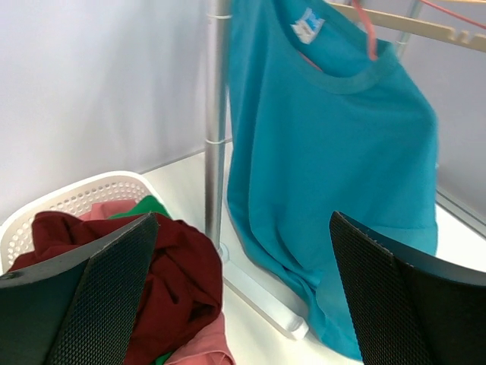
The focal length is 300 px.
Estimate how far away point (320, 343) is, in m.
0.43
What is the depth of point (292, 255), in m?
0.44
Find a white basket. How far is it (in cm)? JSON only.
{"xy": [73, 199], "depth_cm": 51.3}
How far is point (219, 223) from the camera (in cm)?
43.9
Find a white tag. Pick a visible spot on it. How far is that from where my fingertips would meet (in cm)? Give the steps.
Where the fingertips would meet: pixel (241, 220), depth ≈ 14.9 cm
White tag: pixel (307, 26), depth ≈ 26.4 cm
Ahead = object depth - fingertip depth = 26.4 - 14.9 = 11.5 cm
Right of the fingertips ≈ 5.8 cm
Down from the fingertips ≈ -16.0 cm
Distance = sqrt(ahead^2 + right^2 + down^2) = sqrt(11.5^2 + 5.8^2 + (-16.0)^2) = 20.5 cm
